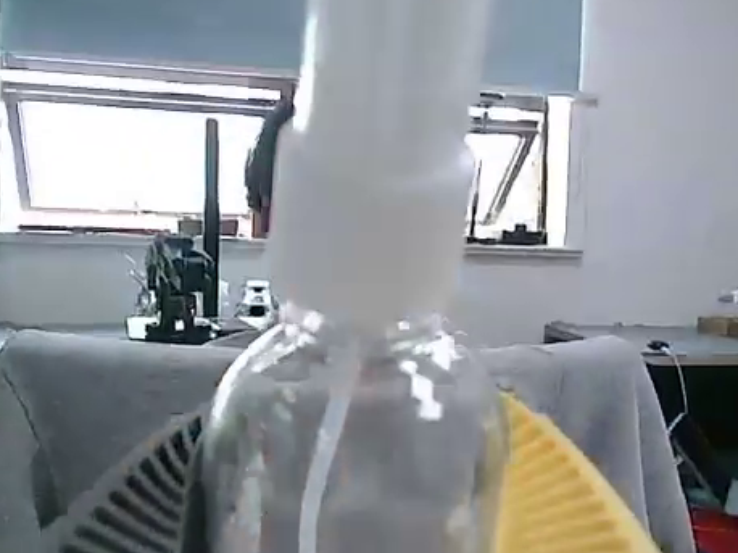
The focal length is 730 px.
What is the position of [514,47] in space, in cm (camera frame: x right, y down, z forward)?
(48.5, -76.4, 245.2)

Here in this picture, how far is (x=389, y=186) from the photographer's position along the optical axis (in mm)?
81

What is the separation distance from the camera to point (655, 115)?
253.1 centimetres

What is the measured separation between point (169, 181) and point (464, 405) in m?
2.156

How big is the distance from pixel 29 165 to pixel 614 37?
193.1cm

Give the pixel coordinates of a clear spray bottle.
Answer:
(358, 452)

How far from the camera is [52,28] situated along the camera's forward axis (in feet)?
6.575

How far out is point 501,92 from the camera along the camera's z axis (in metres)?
2.453

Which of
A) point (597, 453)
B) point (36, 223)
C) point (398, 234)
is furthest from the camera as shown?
point (36, 223)

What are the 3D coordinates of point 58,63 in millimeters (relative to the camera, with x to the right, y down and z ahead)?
(-884, -607, 2023)

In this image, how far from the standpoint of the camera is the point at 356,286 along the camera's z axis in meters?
0.086

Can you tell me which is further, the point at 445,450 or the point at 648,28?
the point at 648,28

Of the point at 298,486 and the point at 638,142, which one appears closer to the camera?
the point at 298,486

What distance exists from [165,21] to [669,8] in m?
1.689

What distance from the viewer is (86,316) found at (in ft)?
6.833

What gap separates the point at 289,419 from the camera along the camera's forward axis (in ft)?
0.300

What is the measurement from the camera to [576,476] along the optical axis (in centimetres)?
9.9
